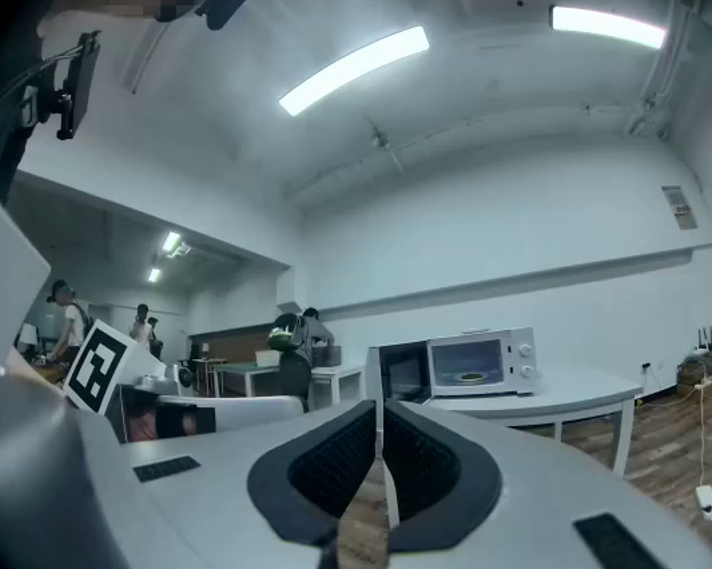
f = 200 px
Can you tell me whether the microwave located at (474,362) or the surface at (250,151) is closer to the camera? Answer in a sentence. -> The microwave located at (474,362) is closest.
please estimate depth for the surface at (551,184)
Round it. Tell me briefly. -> Looks like 5 ft.
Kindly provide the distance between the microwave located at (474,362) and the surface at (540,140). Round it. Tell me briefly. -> Roughly 8 ft in a straight line.
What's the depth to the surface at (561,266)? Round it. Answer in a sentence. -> It's roughly 4 ft from the lens.
